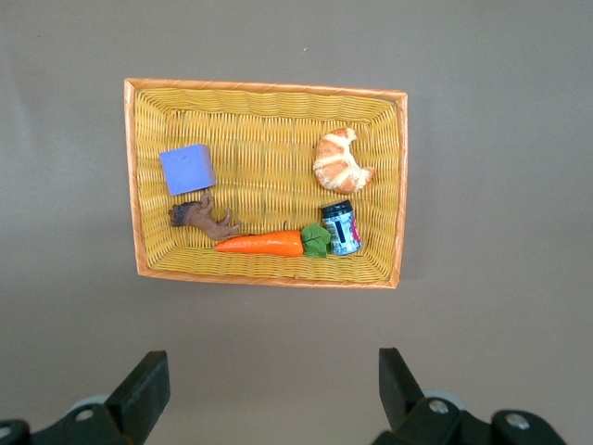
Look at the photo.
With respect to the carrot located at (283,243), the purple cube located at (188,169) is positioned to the left in the frame.
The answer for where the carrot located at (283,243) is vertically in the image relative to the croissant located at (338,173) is down.
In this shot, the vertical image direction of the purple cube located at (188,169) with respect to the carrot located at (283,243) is up.
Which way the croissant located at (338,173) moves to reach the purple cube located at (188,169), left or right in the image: left.
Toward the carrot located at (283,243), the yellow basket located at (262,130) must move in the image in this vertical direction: down.
